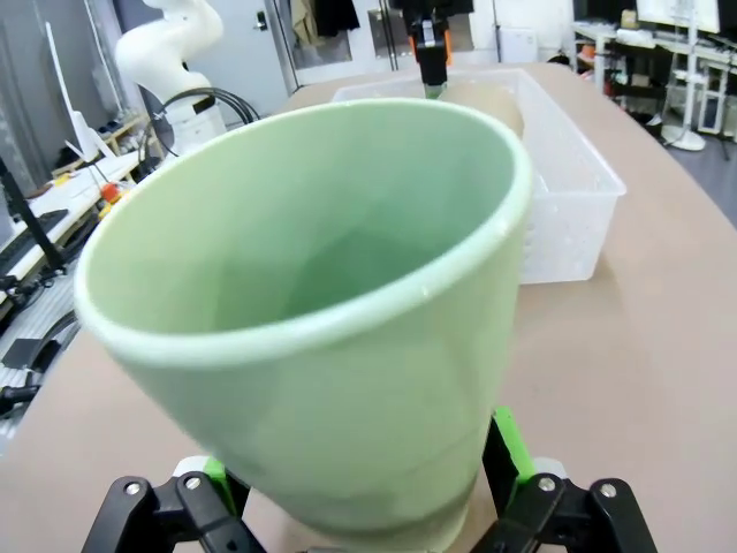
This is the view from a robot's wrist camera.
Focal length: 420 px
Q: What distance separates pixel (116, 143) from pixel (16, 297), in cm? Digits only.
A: 268.2
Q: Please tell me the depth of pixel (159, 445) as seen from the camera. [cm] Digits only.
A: 21.9
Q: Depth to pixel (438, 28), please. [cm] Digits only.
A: 34.5
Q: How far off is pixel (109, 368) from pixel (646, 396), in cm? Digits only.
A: 36.0
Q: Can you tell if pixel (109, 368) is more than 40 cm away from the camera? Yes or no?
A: no
